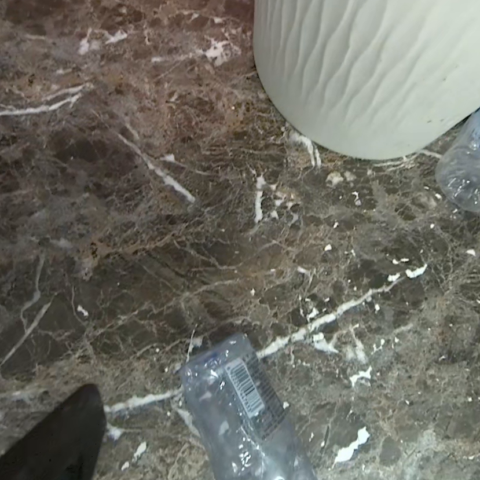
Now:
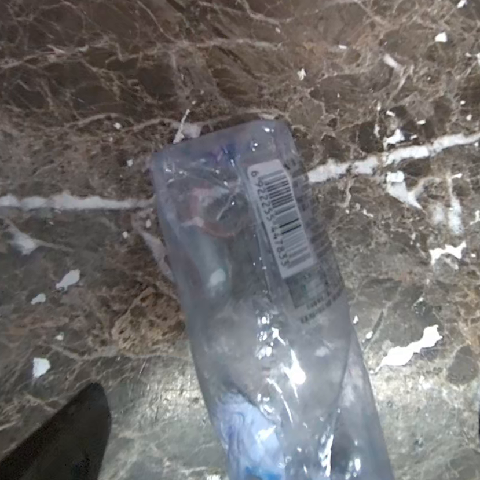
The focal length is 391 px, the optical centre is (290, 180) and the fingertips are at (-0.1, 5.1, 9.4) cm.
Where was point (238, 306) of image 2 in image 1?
[232, 440]
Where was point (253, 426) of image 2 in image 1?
out of view
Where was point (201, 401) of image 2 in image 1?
out of view
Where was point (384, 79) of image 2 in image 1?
[300, 280]
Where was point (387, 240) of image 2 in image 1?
[321, 378]
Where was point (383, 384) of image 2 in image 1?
[338, 476]
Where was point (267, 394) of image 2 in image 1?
out of view
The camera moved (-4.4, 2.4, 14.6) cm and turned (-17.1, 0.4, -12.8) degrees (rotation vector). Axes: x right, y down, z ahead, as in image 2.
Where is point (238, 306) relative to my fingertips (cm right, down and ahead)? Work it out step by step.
Match in image 1: (232, 440)
Lens distortion: small, but non-square pixels can throw off triangulation
Estimated depth ≈ 11.0 cm
Right of the camera ≈ -1.5 cm
Down from the camera ≈ 3.3 cm
Offset = (right, down, depth) - fingertips = (-1.5, 3.3, 11.0) - (-0.1, 5.1, 9.4) = (-1.4, -1.8, 1.6) cm
Between the fingers? no
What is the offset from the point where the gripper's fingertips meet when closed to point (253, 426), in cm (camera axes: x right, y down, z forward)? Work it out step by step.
Match in image 1: out of view, so can't triangulate
Estimated depth ≈ 10.8 cm
Right of the camera ≈ -1.0 cm
Down from the camera ≈ 6.4 cm
Offset = (right, down, depth) - fingertips = (-1.0, 6.4, 10.8) - (-0.1, 5.1, 9.4) = (-0.9, 1.3, 1.4) cm
Between the fingers? maybe
